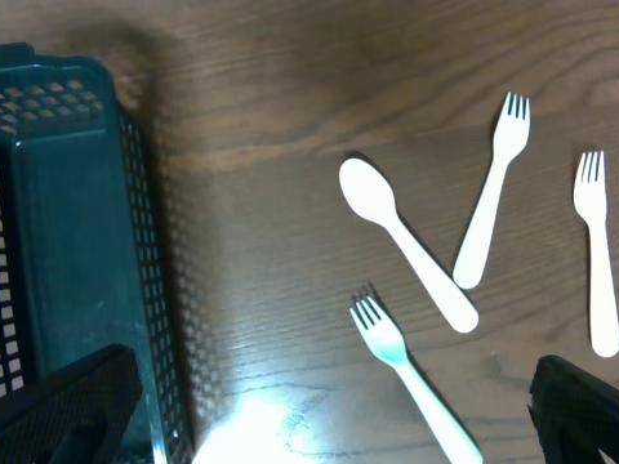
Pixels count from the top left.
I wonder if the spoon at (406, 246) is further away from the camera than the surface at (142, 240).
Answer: yes
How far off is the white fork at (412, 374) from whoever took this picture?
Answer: 31.4 centimeters
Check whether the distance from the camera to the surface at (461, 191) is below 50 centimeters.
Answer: yes
